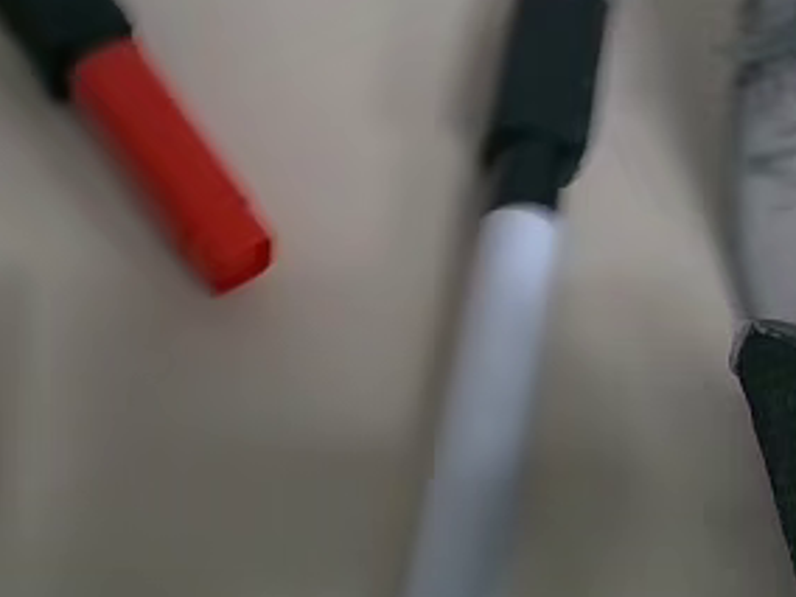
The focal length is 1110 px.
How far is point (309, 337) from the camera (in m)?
0.121
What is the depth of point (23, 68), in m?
0.138
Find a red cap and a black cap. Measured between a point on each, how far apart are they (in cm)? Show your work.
Red cap: pixel (172, 166), depth ≈ 12.3 cm
Black cap: pixel (547, 82), depth ≈ 13.0 cm
Offset across the image ≈ 4.5 cm
Depth offset = 13.0 - 12.3 = 0.7 cm
Total distance = √(offset across the image² + depth offset²) = √(4.5² + 0.7²) = 4.6 cm
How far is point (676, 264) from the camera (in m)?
0.124
